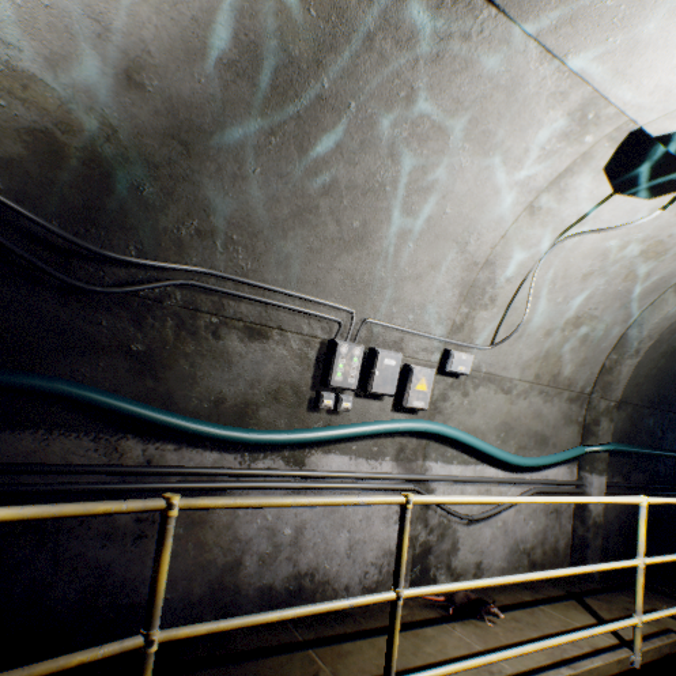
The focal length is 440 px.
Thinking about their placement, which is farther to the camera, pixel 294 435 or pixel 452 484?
pixel 452 484

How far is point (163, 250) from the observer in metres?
2.91

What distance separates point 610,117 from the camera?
9.82ft

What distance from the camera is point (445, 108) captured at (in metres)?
2.90

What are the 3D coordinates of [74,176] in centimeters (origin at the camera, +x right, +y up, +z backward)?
(-142, 86, -251)

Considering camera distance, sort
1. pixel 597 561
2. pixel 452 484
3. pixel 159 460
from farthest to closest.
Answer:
pixel 597 561
pixel 452 484
pixel 159 460

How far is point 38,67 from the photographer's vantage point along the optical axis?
2236 millimetres

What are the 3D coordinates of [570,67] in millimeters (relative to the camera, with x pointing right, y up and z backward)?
(1339, 1533, -2559)

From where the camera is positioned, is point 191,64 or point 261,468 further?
point 261,468

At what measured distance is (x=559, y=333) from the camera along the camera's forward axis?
4.74 m

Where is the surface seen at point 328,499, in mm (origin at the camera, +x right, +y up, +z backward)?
(-41, -787, -2045)

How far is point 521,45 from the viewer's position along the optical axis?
2.58 metres

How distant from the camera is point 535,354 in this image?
472 centimetres

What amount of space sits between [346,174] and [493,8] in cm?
120

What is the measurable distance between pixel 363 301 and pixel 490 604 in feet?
9.33

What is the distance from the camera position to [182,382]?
3072 millimetres

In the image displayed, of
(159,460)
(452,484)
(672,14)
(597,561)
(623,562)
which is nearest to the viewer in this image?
(672,14)

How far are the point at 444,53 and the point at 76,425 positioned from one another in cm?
308

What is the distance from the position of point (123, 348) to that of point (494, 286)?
3171mm

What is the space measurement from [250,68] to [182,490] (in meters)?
2.59

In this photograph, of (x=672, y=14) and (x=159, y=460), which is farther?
(x=159, y=460)

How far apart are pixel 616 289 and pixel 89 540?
5268 mm

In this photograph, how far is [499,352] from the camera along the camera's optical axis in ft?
14.7
